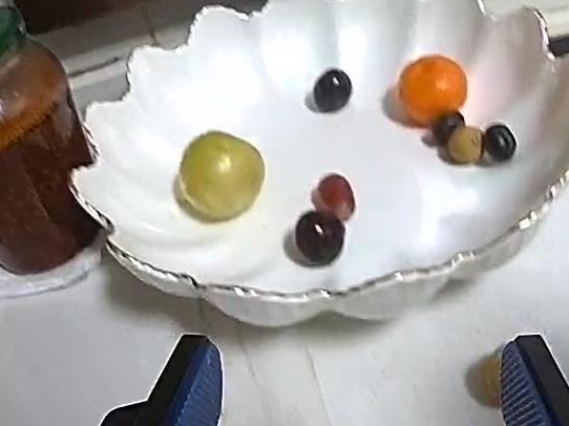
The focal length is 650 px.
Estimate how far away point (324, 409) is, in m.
0.281
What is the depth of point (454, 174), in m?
0.375
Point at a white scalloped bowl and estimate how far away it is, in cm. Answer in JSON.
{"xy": [504, 248], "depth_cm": 26.0}
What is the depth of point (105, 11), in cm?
40.0
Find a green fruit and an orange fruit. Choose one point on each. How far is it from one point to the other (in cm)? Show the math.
Green fruit: pixel (219, 175), depth ≈ 34.5 cm
Orange fruit: pixel (433, 87), depth ≈ 39.0 cm
Gap in the image plane ≈ 13.2 cm
Depth gap = 39.0 − 34.5 = 4.5 cm
Straight-line distance = √(gap in the image plane² + depth gap²) = √(13.2² + 4.5²) = 13.9 cm
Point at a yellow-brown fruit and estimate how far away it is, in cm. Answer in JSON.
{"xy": [482, 376], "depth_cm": 28.1}
